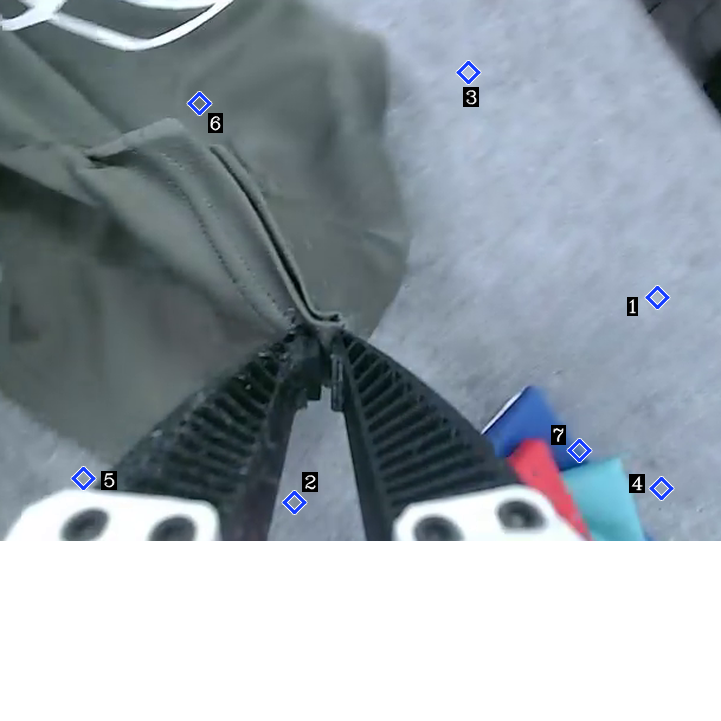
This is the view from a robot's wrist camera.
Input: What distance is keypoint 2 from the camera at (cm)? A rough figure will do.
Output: 27
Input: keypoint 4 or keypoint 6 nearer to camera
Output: keypoint 6
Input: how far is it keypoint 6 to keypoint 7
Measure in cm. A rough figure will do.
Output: 25
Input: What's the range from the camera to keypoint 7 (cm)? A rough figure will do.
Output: 27
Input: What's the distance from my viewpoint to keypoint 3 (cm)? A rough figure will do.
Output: 29
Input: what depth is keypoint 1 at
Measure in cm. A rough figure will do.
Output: 30
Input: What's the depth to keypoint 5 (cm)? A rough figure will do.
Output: 24
